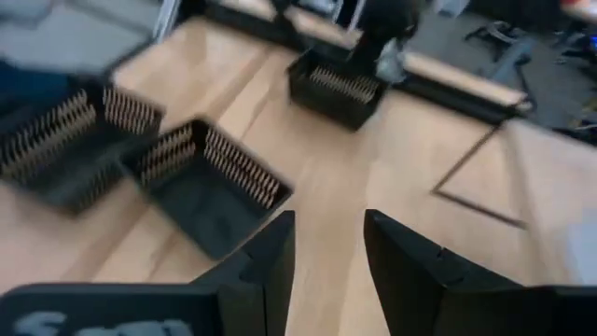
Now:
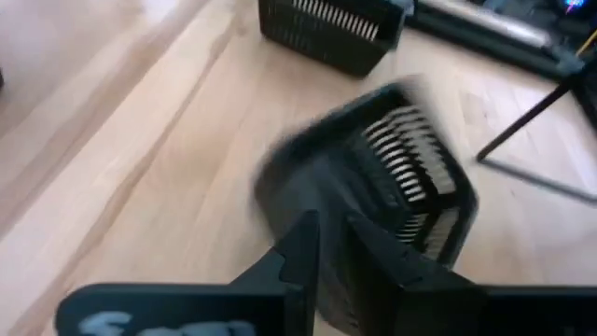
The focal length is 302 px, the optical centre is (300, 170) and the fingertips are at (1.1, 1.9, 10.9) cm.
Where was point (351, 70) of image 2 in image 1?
[349, 124]
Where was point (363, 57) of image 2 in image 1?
[357, 116]
